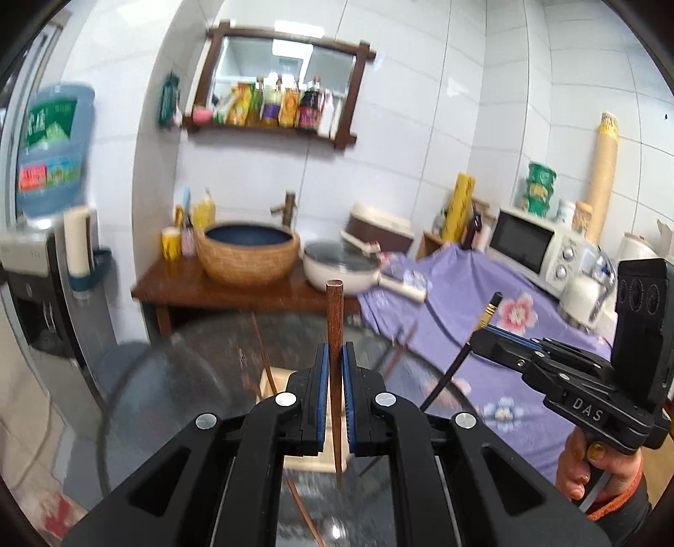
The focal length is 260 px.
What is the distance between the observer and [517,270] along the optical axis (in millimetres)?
861

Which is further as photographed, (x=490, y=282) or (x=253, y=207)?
(x=253, y=207)

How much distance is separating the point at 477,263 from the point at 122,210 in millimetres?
1345

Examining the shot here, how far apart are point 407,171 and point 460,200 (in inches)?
12.06

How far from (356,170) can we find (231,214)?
0.611 m

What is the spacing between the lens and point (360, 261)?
35.56 inches

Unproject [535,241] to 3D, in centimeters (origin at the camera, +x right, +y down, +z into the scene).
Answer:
(77.2, -16.1, 77.6)

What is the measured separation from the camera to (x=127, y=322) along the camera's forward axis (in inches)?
29.15

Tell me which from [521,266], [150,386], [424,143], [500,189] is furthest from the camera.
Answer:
[424,143]

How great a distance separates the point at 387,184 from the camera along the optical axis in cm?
119.6

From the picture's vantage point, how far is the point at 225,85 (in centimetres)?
80.7

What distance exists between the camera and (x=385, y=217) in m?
1.045

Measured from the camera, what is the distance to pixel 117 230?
606mm

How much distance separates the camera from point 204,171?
955 mm

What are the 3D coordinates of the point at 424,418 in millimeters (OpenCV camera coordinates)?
(27, 41, 68)

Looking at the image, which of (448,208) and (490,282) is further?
(448,208)

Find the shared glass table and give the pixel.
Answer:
(177, 379)

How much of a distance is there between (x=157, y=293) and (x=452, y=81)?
66.58 inches

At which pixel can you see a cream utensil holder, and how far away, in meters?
(315, 461), 0.329 meters
